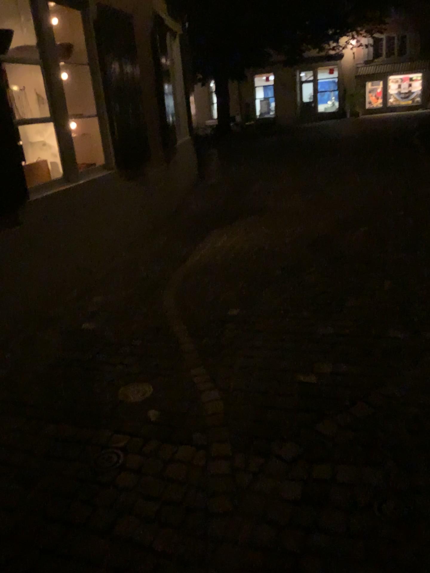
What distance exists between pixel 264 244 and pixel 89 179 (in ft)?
5.87

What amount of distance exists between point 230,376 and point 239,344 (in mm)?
347

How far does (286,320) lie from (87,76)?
313 centimetres

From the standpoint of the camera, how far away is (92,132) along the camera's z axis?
4.67 meters

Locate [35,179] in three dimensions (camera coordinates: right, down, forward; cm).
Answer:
(-134, -76, 362)

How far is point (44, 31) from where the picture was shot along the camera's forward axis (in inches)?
149

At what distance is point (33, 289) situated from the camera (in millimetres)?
3500

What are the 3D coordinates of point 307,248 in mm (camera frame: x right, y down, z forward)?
(889, -304, 4602)

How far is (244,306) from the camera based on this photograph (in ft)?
11.5

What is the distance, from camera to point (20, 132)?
337cm

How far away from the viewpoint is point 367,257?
4207mm

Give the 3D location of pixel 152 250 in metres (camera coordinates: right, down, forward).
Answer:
(-0.62, -0.29, 4.80)

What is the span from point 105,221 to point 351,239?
94.2 inches

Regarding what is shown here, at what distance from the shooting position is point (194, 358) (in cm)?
290

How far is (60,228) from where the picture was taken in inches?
152

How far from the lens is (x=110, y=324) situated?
343 cm

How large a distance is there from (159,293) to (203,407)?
1.60 meters

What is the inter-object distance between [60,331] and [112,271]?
3.34 feet
